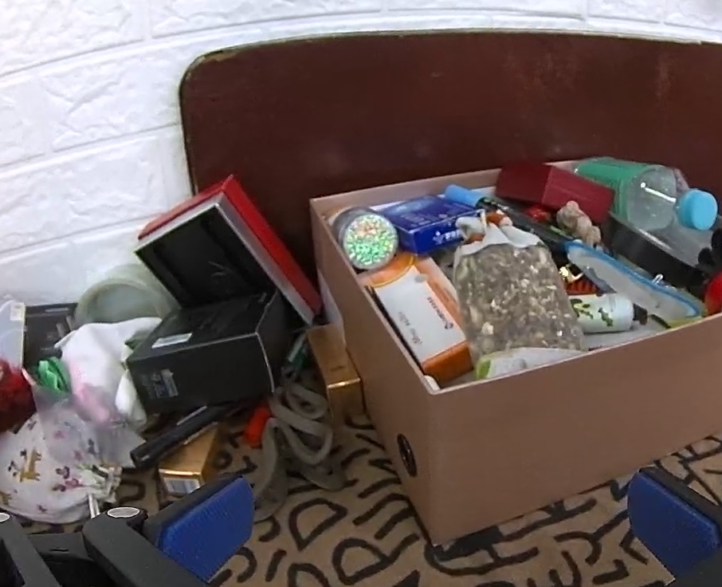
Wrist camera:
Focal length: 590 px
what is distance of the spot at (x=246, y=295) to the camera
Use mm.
Approximately 481mm.
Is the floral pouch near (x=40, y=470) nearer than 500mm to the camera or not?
Yes
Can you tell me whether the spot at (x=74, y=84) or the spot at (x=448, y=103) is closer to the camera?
The spot at (x=74, y=84), by the look of it.
